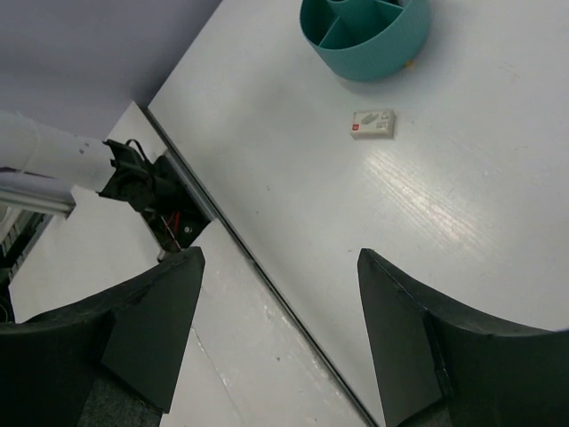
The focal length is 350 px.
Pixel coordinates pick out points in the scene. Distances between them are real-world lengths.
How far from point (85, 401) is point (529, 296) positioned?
38.3 cm

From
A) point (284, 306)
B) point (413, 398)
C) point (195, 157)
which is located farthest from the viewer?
point (195, 157)

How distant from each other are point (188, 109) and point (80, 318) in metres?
0.660

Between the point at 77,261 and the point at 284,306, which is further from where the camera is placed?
the point at 77,261

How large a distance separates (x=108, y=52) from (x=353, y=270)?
0.635 m

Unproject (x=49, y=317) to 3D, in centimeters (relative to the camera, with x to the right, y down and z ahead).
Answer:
(-5.4, 2.4, 7.7)

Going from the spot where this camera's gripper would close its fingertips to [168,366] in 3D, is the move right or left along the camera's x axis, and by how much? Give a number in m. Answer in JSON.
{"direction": "left", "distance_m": 0.034}

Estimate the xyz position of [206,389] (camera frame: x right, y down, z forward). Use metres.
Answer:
(-0.126, 0.264, 0.512)

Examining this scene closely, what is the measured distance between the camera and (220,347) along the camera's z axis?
512 millimetres

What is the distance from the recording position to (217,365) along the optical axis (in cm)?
50.9

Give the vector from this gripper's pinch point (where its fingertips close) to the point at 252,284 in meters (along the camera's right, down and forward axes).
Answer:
(-0.051, 0.087, 0.355)

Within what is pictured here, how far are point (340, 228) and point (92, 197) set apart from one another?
61.5cm

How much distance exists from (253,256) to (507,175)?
1.118 feet

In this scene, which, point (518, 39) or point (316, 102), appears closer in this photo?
point (518, 39)

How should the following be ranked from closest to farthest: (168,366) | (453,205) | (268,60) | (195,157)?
(168,366)
(453,205)
(268,60)
(195,157)

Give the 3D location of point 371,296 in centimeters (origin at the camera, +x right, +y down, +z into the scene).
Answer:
(2.8, 3.1, 12.5)

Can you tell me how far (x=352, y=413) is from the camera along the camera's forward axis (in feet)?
1.296

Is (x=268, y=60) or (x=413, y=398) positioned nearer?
(x=413, y=398)

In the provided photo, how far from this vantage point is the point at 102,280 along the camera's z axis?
0.700 metres

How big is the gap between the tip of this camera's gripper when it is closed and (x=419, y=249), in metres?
0.293

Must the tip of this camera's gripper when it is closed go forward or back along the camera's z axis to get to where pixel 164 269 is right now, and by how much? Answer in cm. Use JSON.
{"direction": "back", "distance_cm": 3.7}

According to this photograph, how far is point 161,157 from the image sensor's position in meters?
0.666

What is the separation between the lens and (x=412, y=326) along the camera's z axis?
82 millimetres

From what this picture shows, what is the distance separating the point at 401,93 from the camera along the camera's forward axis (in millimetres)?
452

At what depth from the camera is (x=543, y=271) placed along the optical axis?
1.095 feet

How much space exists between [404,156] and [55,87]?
0.664 m

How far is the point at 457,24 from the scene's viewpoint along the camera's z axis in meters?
0.432
